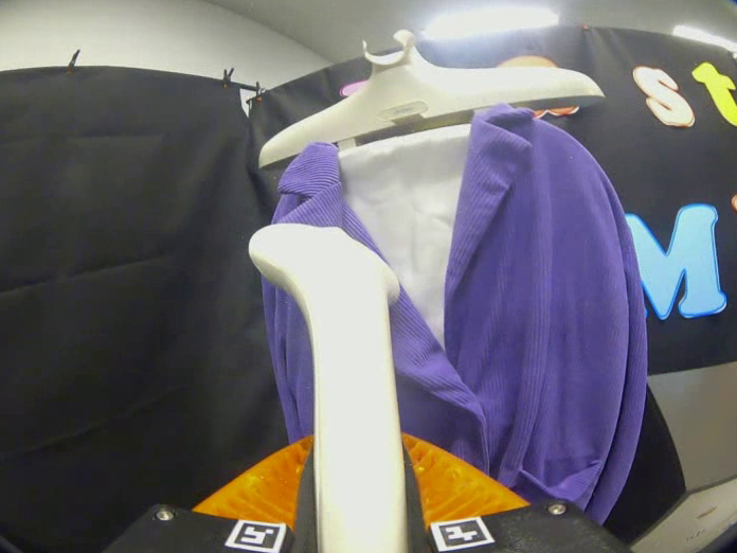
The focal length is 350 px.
**From the camera's point of view, is the white backing at (410, 211) or the white garment steamer at (352, 402) farther away? Answer in a sentence.**
For the white garment steamer at (352, 402) versus the white backing at (410, 211), the deeper object is the white backing.

**depth from camera for the purple garment at (537, 317)
Answer in a sentence.**
The camera is separated from the purple garment at (537, 317) by 0.237 metres.

**Is point (319, 143) nearer to the point the photo was taken from than point (284, 90)? (yes/no)**
yes

**Find out if point (629, 141) is farther than 0.5 metres from the camera
(yes/no)**
yes

**How far does the camera sit from point (177, 158)? Answer in a sentence.**
The estimated depth of point (177, 158) from the camera is 0.867 metres.

**What's the depth to point (181, 202)? Answer in a sentence.**
Along the camera's viewing axis, point (181, 202) is 0.852 metres out.

**At what distance from the camera does point (591, 456) appear? Answer in a sentence.**
The camera is separated from point (591, 456) by 0.231 metres.

**Camera-to-point (124, 142) range? Answer in a sentence.**
The range from the camera to point (124, 142) is 0.715 metres.

